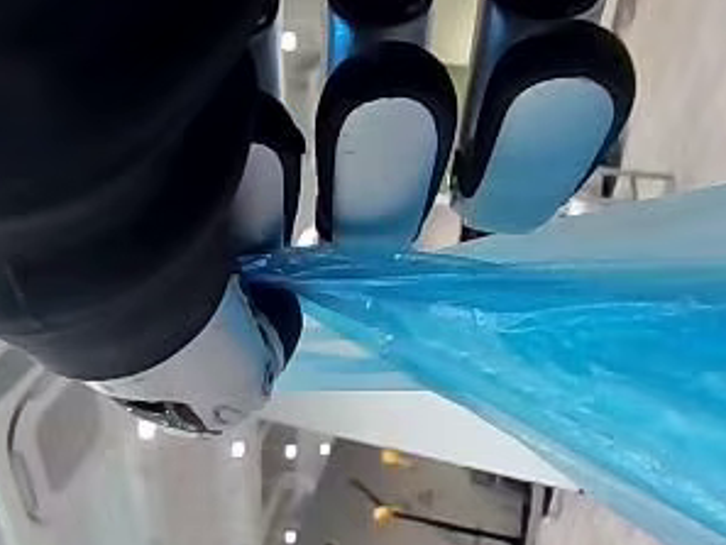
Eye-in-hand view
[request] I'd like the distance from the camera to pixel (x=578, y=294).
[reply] 4 in.
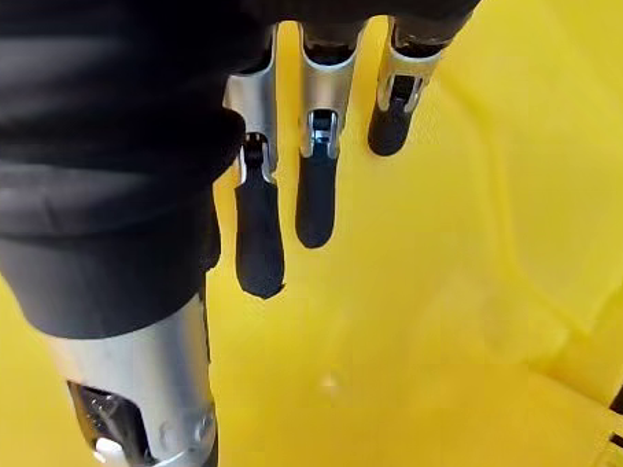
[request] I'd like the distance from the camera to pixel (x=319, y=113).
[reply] 5 in.
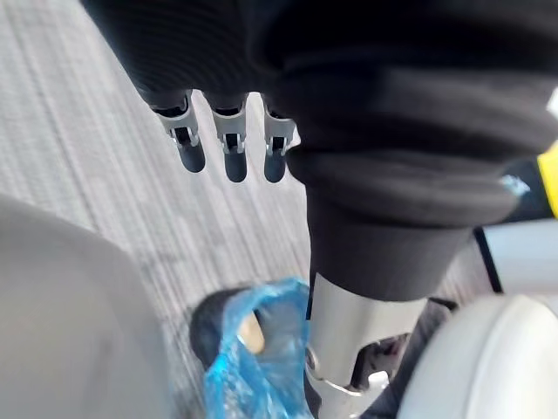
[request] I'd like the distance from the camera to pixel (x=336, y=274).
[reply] 3 in.
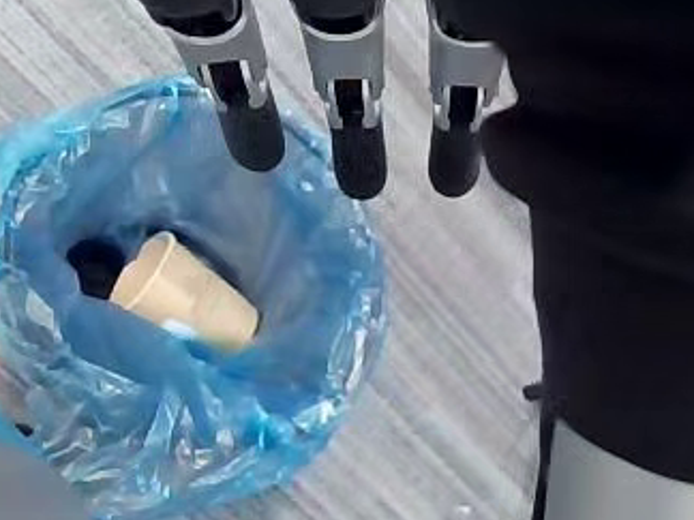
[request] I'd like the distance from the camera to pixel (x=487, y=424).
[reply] 29 in.
